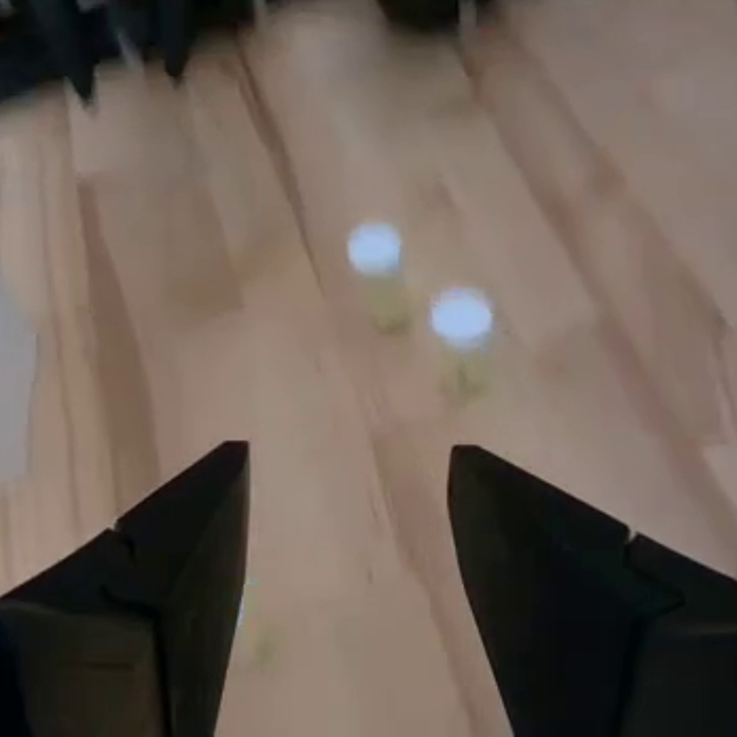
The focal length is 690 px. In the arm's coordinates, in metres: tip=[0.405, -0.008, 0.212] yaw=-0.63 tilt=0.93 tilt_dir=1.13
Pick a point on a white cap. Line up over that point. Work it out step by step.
White cap: pixel (460, 312)
Spot straight below the gripper: (456, 673)
Error right in the image: about 0.022 m
Error up in the image: about 0.139 m
Image right, in the arm's axes = (cos(yaw), sin(yaw)) = (cos(-0.63), sin(-0.63)) = (0.808, -0.589)
Image up, in the arm's axes = (-sin(yaw), cos(yaw)) = (0.589, 0.808)
Move = error right * image right + error up * image up = 0.022 * (0.808, -0.589) + 0.139 * (0.589, 0.808) = (0.100, 0.099) m
Target = tip + move = (0.405, -0.008) + (0.100, 0.099) = (0.505, 0.091) m
Length of the move = sqrt(0.100^2 + 0.099^2) = 0.141 m
Lined up to begin with (within 0.02 m)? 0.141 >= 0.02, so no
